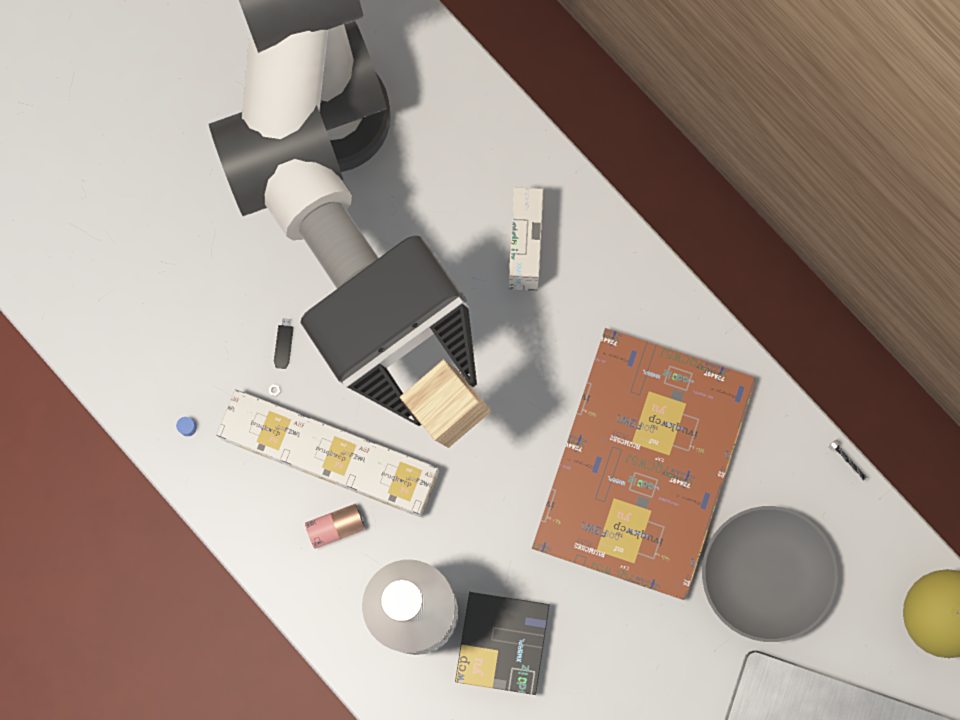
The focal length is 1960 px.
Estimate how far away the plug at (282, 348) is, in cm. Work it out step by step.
Real size ~ 4.8 cm
Opposite edges: (280, 368), (286, 318)
Size in pixels = sqrt((286 - 280)**2 + (368 - 318)**2) = 50 px
Depth = focal length * real size / size in pixels = 1960 * 4.8 / 50 = 188.2 cm
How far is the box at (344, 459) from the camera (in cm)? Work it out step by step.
Real size ~ 20.0 cm
Opposite edges: (225, 413), (430, 493)
Size in pixels = sqrt((430 - 225)**2 + (493 - 413)**2) = 220 px
Depth = focal length * real size / size in pixels = 1960 * 20.0 / 220 = 178.2 cm
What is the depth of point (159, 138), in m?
1.87
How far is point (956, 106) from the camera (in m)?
1.76
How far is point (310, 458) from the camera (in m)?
1.78
